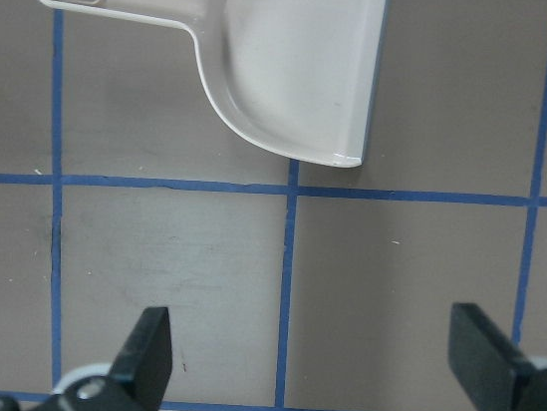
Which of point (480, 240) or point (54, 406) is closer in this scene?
point (54, 406)

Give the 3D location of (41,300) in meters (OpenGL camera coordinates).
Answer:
(-0.244, -0.100, -0.493)

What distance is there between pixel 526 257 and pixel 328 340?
8.47 inches

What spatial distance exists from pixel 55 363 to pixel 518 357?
506 mm

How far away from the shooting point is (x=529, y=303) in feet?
1.542

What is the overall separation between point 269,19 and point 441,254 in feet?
0.938

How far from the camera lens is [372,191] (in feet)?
1.513

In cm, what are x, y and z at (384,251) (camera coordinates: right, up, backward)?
(11.1, -4.6, -46.9)

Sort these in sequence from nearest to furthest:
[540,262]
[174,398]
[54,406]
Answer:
[54,406] < [540,262] < [174,398]

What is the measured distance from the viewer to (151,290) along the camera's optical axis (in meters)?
0.486

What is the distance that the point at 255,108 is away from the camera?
45.4 centimetres

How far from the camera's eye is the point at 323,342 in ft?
1.591

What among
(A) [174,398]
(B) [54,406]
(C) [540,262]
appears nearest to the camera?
(B) [54,406]

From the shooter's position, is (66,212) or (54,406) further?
(66,212)

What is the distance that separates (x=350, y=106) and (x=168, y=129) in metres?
0.179

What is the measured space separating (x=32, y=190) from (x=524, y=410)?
49.4 centimetres

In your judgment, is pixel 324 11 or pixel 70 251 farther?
pixel 70 251

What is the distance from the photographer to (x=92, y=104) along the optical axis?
1.516ft

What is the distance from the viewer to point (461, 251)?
0.465 meters

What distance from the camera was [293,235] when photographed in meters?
0.471

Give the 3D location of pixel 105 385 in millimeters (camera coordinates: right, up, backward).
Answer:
(-35, -38, -98)

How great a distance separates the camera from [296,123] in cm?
45.0

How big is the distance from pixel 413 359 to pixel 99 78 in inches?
16.80
